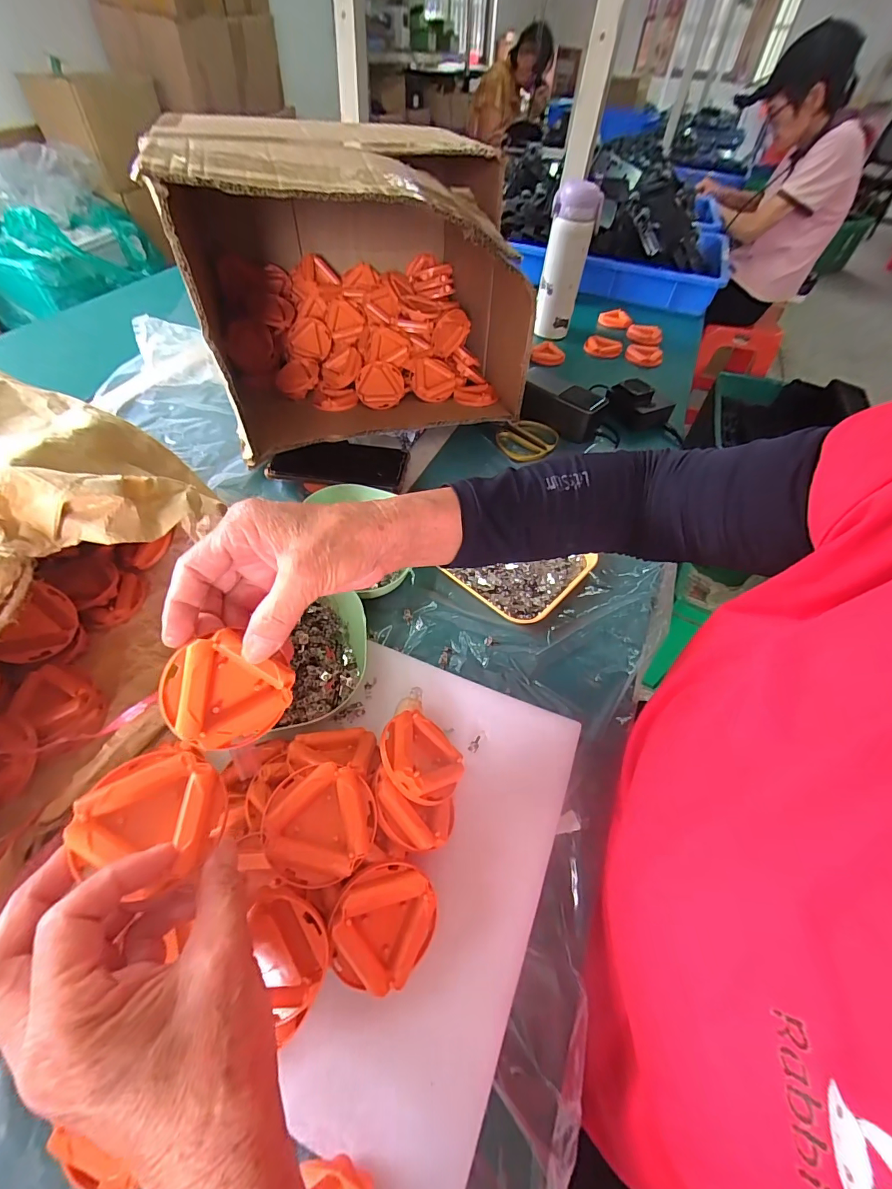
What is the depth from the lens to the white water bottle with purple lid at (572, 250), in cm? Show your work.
Edges: (582, 180), (550, 340)
Physical size parallel to the image plane ~ 28.0 cm
Size in the image = sqrt((582 - 550)**2 + (340 - 180)**2) = 163 px
Focal length ~ 440 px
Distance from the camera = focal length * physical size / size in the image = 440 * 28.0 / 163 = 75.6 cm
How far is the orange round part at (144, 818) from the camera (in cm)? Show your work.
Edges: (72, 811), (225, 810)
Physical size parallel to the image plane ~ 7.4 cm
Size in the image = sqrt((225 - 72)**2 + (811 - 810)**2) = 153 px
Distance from the camera = focal length * physical size / size in the image = 440 * 7.4 / 153 = 21.3 cm
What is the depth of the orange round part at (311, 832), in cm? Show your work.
Edges: (319, 763), (319, 888)
Physical size parallel to the image plane ~ 7.3 cm
Size in the image = 888 - 763 = 125 px
Distance from the camera = focal length * physical size / size in the image = 440 * 7.3 / 125 = 25.7 cm
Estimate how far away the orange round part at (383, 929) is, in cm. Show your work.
Edges: (384, 863), (384, 996)
Physical size parallel to the image plane ~ 7.6 cm
Size in the image = 996 - 863 = 133 px
Distance from the camera = focal length * physical size / size in the image = 440 * 7.6 / 133 = 25.1 cm
